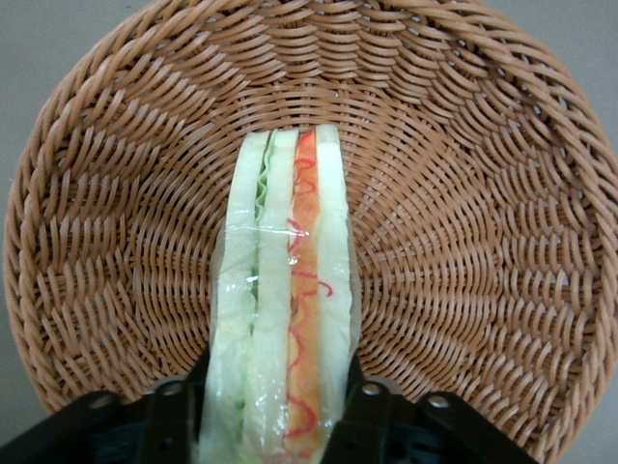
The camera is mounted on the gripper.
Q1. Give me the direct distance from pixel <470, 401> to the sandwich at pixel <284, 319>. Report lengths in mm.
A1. 154 millimeters

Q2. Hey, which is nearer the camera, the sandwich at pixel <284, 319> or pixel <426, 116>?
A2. The sandwich at pixel <284, 319>

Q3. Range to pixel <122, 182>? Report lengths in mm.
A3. 201 millimeters

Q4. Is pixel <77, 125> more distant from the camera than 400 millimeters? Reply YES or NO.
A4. NO

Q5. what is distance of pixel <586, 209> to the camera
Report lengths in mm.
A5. 167 millimeters

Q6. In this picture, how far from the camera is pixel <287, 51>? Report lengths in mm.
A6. 179 millimeters

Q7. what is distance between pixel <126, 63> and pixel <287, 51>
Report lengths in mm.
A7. 72 millimeters

